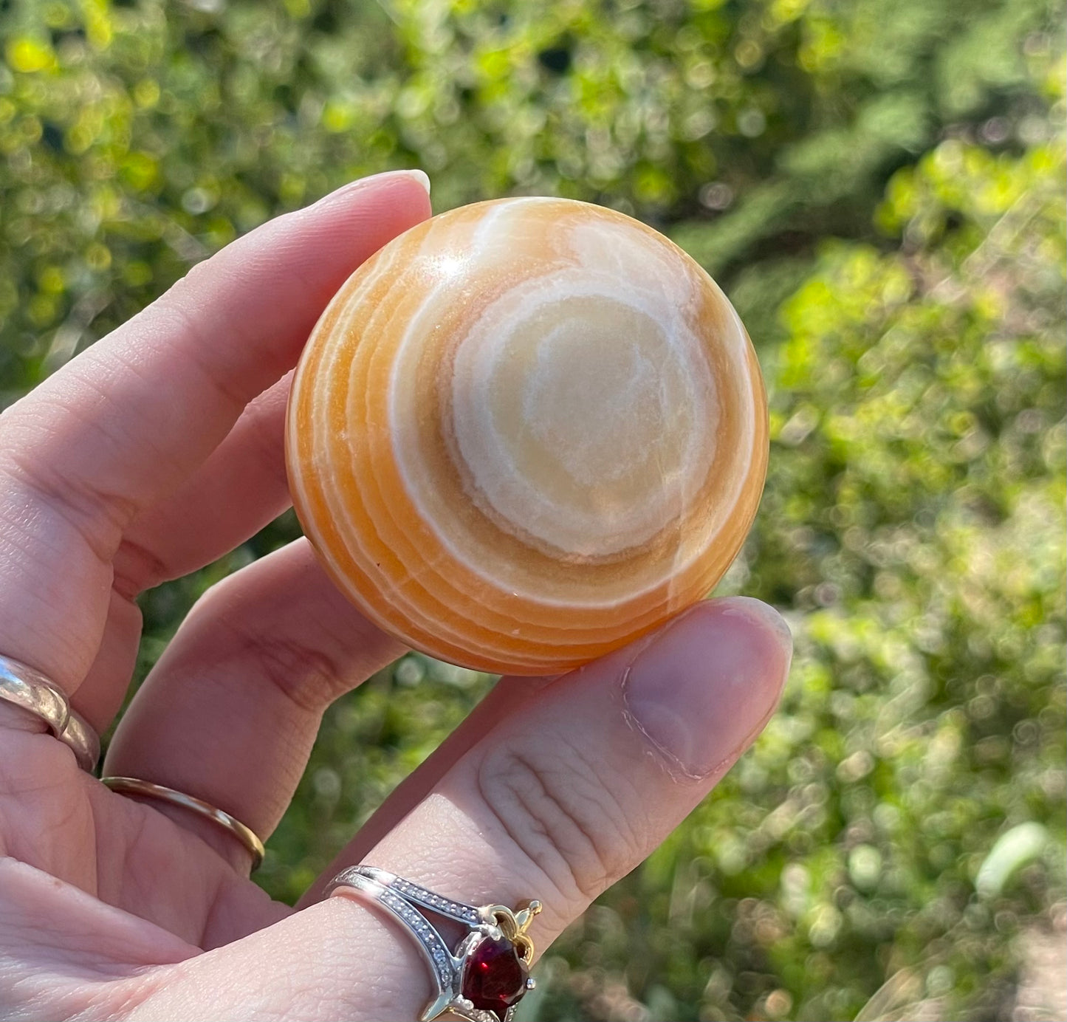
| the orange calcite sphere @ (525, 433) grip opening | 4.2 cm |
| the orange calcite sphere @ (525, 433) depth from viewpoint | 14.3 cm |
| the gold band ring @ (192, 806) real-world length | 1.9 cm |
